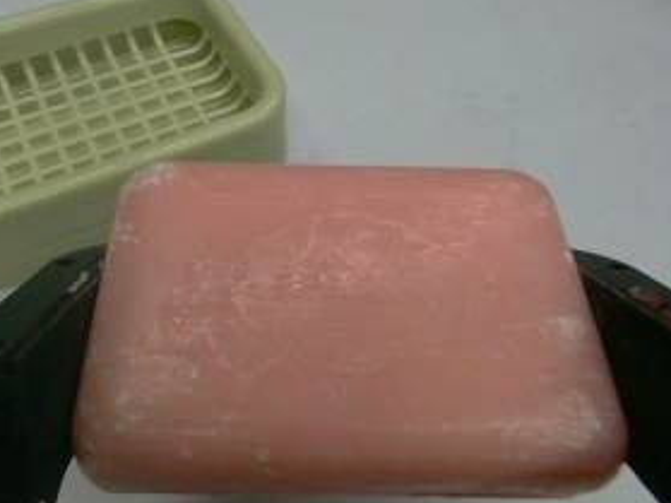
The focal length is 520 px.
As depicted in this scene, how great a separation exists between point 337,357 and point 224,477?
0.82 inches

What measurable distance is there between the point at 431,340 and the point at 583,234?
146 millimetres

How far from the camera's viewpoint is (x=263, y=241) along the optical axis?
7.9 centimetres

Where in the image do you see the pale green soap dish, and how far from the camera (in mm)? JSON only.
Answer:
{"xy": [68, 99], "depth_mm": 175}

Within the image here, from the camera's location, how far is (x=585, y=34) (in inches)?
10.21

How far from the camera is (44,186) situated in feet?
0.452

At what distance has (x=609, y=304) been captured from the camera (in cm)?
8.2

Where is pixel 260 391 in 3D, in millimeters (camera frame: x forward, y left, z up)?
(67, 10, -18)

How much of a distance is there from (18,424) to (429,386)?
0.052m

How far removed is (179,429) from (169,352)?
0.010 metres

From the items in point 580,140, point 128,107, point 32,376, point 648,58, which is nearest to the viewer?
point 32,376

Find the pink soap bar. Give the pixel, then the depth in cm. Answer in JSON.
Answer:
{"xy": [347, 326], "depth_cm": 7.3}

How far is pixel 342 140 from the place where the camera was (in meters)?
0.205

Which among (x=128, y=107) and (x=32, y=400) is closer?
(x=32, y=400)

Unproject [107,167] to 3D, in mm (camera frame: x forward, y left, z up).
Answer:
(144, 66, 24)

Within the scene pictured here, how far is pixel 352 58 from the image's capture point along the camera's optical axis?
230 millimetres

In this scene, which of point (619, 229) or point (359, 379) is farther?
point (619, 229)

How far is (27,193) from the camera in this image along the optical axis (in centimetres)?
13.6

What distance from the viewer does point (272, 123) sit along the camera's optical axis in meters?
0.167
